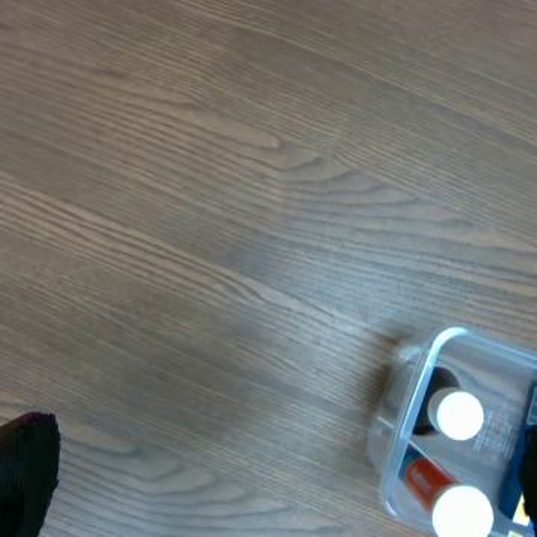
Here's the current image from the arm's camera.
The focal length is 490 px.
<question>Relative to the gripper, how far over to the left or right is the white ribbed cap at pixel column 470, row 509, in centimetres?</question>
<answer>right 10.2</answer>
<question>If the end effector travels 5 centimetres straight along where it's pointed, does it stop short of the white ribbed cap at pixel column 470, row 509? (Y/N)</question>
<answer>Y</answer>
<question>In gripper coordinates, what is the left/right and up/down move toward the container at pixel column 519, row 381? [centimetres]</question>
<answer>right 20.2; down 20.0</answer>
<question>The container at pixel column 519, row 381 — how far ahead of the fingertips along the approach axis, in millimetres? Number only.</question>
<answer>265</answer>
